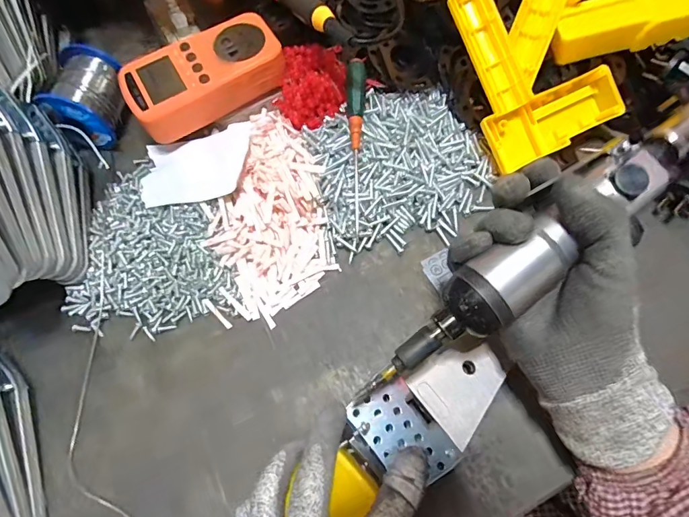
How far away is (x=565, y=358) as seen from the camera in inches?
8.92

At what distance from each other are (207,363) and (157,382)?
0.125 ft

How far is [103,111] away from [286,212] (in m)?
0.18

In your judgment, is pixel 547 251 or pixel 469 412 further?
pixel 469 412

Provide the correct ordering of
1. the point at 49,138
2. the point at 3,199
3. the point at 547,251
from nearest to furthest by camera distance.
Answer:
the point at 547,251, the point at 3,199, the point at 49,138

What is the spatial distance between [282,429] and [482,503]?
138 millimetres

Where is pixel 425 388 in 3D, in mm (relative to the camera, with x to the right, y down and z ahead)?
(53, 85, 271)

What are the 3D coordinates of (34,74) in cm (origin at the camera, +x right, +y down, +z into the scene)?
(-26.6, -15.8, 35.3)

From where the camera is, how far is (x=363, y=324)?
0.31m

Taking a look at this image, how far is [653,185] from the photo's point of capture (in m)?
0.23

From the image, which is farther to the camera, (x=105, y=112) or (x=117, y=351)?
(x=105, y=112)

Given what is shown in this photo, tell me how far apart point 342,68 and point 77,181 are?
0.24 metres

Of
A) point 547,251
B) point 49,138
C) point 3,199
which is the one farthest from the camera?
point 49,138

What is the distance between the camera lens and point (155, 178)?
344 millimetres

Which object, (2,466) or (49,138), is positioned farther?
(49,138)

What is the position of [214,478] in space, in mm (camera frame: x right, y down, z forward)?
(-87, 148, 276)

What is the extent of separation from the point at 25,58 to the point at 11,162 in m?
0.13

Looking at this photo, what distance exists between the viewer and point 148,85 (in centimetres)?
32.6

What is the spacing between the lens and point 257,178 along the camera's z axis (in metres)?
0.32

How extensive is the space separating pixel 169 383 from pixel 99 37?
378 millimetres

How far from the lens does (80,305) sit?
12.55 inches

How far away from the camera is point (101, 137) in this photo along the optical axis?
1.188ft

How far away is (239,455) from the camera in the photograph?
0.28 metres
